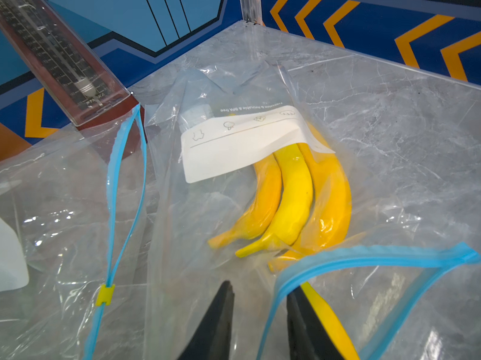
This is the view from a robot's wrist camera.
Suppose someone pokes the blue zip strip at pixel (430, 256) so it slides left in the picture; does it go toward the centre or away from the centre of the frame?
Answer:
Toward the centre
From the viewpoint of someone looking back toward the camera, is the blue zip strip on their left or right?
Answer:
Left
